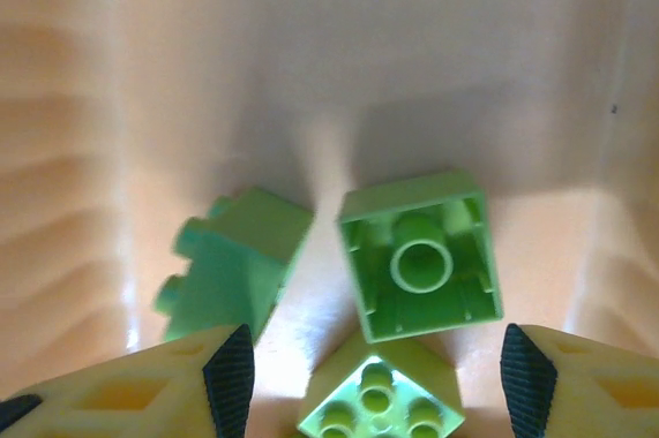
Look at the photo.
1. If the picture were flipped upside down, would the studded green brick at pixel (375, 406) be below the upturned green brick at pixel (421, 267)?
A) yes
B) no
B
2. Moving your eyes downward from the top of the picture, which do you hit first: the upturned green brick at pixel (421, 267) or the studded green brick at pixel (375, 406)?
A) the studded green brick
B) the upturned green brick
B
